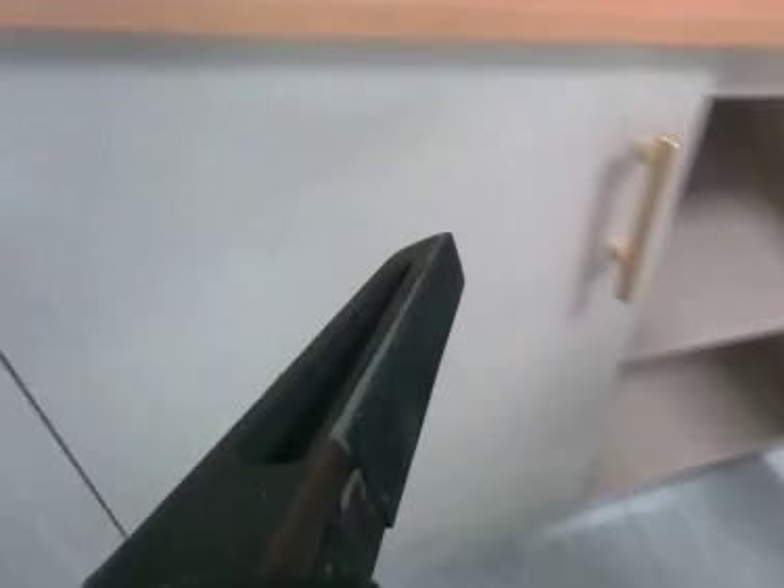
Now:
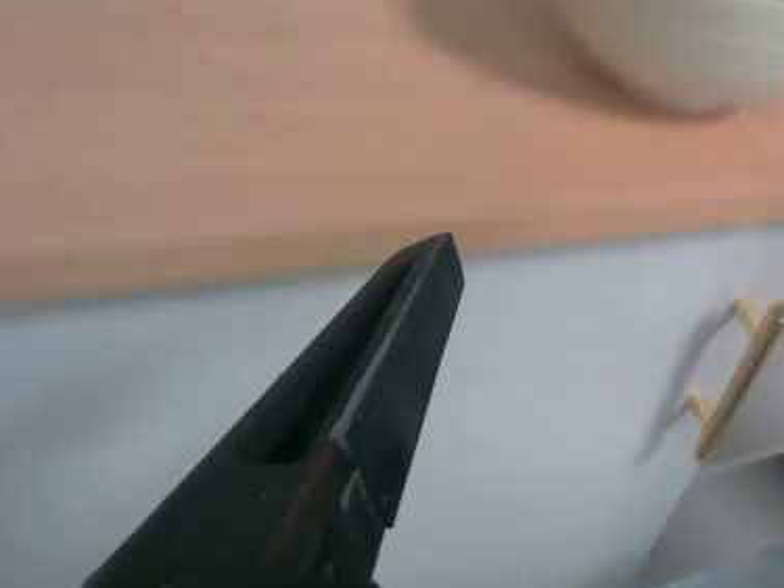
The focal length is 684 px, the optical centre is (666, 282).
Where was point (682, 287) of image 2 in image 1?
[583, 114]
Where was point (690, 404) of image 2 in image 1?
[612, 255]
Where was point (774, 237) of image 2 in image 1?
[663, 74]
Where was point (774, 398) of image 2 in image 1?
[711, 296]
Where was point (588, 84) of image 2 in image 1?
out of view
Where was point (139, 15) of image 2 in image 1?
out of view
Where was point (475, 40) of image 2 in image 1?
out of view
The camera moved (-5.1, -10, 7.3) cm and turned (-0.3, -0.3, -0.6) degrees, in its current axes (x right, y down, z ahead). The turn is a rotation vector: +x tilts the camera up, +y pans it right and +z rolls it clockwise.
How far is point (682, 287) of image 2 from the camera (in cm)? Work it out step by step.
Same point in image 1: (583, 114)
Lens distortion: small
Corrected for the turn = (583, 114) rotated by (0.3, 0.3, 0.6) degrees = (588, 109)
Parallax in y = 109 - 287 = -178 px
Pixels from centre = 109 - 282 = -173 px
Depth = (focal length * move down - pixels from centre * move ahead) / parallax = (684 * (-10) - (-173) * 7.3) / (-178) = (-6840 - (-1262.9)) / (-178) = -5577.1 / (-178) = 31.3 cm
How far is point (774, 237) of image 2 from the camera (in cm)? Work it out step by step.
Same point in image 1: (663, 74)
Lens distortion: small
Corrected for the turn = (663, 74) rotated by (0.3, 0.3, 0.6) degrees = (669, 70)
Parallax in y = 70 - 237 = -167 px
Pixels from centre = 70 - 282 = -212 px
Depth = (focal length * move down - pixels from centre * move ahead) / parallax = (684 * (-10) - (-212) * 7.3) / (-167) = (-6840 - (-1547.6)) / (-167) = -5292.4 / (-167) = 31.7 cm
